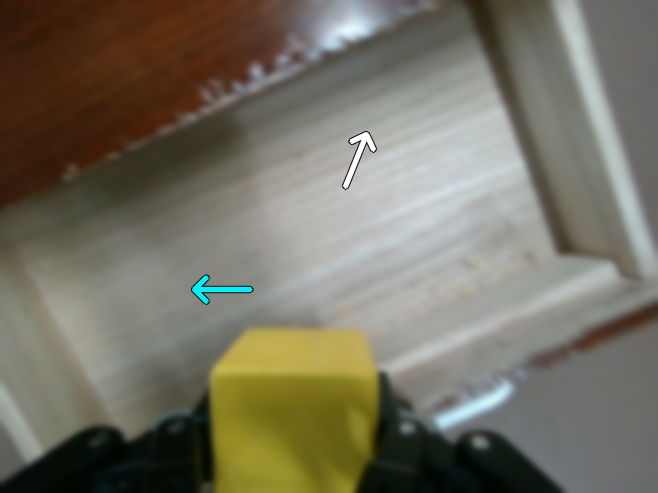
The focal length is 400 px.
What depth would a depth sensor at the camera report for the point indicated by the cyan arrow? 236 millimeters
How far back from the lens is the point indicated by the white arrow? 231 millimeters
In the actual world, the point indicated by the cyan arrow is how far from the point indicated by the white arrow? 136 millimeters
